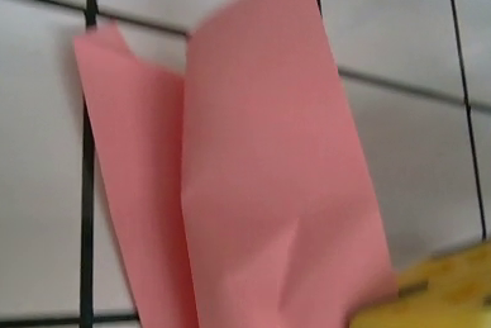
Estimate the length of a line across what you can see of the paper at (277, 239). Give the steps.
Actual size ≈ 7.8 cm
Endpoints: (131, 282), (377, 210)
Size in the image = √((377 − 131)² + (282 − 210)²) = 256 px
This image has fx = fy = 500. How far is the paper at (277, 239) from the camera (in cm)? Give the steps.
Depth = focal length × actual size ÷ size in the image = 500 × 7.8 ÷ 256 = 15.2 cm
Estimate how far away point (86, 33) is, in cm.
16.4
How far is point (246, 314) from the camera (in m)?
0.140
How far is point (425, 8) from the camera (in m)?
0.263
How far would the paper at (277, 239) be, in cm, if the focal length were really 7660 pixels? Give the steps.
Depth = focal length × actual size ÷ size in the image = 7660 × 7.8 ÷ 256 = 233.4 cm
